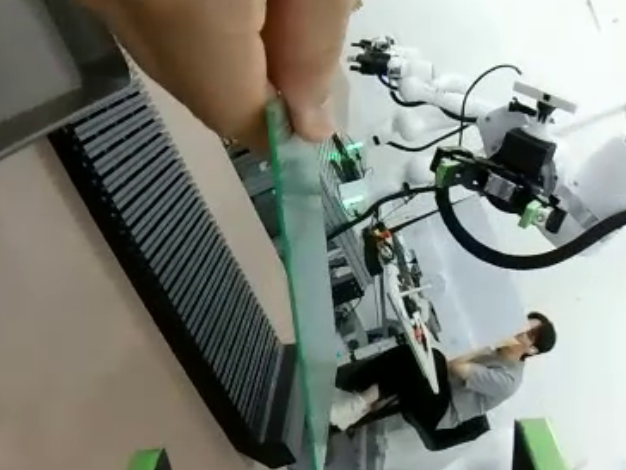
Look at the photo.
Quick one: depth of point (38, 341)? 36.6 cm
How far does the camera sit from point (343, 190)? 247.4 cm
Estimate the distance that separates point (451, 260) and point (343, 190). 54.0 cm
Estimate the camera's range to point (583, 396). 363.6 cm
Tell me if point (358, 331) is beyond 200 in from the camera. No
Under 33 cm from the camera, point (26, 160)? No
